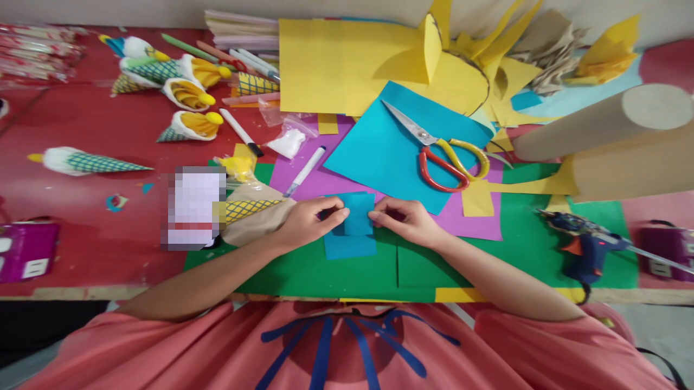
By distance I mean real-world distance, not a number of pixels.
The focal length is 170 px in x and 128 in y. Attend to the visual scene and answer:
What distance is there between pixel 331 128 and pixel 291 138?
7.5 cm

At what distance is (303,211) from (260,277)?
6.68 inches

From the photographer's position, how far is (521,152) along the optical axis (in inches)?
11.24

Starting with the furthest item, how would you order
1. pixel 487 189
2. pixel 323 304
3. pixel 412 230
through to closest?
pixel 487 189 → pixel 323 304 → pixel 412 230

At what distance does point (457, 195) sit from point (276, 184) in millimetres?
295

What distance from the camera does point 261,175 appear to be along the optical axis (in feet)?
0.911

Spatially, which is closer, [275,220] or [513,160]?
[275,220]

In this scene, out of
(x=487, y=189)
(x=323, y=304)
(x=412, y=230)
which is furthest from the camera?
(x=487, y=189)

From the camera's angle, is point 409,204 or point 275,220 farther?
point 275,220

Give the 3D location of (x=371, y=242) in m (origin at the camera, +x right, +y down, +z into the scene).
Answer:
(0.032, 0.094, 0.263)

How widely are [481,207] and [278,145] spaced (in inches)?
13.65

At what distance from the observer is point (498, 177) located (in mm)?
283

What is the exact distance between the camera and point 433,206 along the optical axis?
27.3 cm

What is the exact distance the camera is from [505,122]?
29.3cm

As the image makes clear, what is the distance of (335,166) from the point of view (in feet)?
0.869

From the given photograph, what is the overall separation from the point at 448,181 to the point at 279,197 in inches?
10.81

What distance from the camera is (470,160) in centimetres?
28.4

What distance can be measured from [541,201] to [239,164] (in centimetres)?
49.3

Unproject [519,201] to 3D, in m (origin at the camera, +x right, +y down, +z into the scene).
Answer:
(0.280, 0.011, 0.281)

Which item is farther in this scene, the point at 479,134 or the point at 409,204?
the point at 479,134

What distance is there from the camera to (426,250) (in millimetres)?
261

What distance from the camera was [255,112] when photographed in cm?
29.3

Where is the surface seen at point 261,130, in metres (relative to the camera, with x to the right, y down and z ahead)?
(-0.151, -0.148, 0.289)
